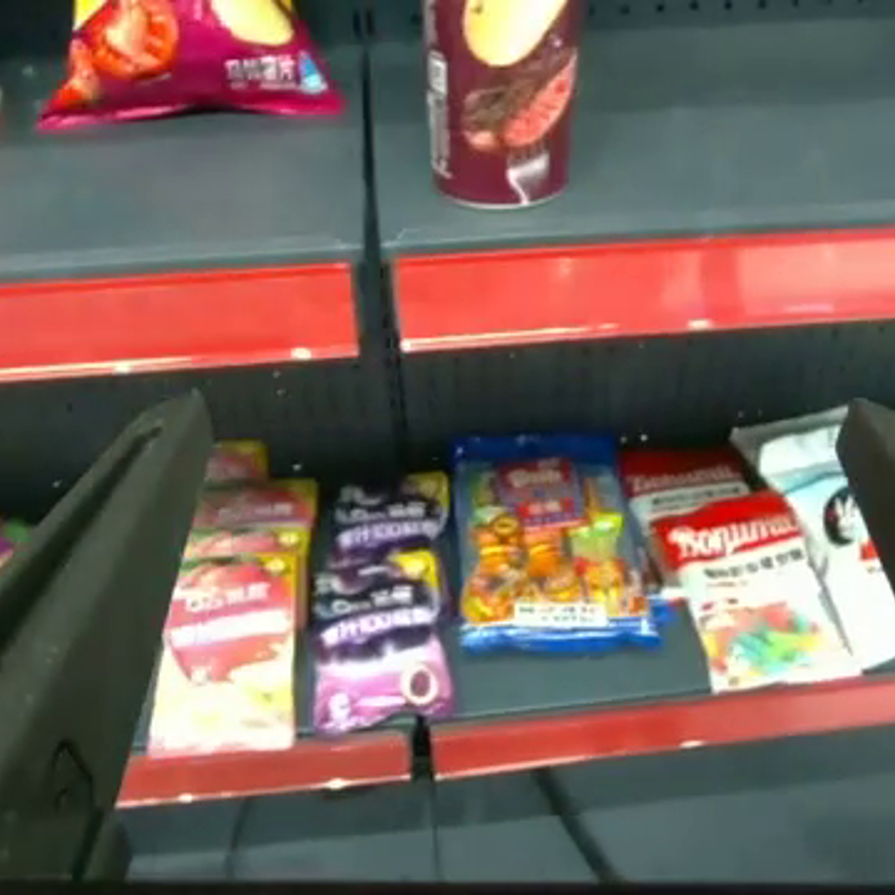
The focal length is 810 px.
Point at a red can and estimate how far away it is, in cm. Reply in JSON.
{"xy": [500, 41], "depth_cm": 31.6}
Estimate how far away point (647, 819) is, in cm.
99.4
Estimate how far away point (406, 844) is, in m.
0.97
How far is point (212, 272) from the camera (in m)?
0.33
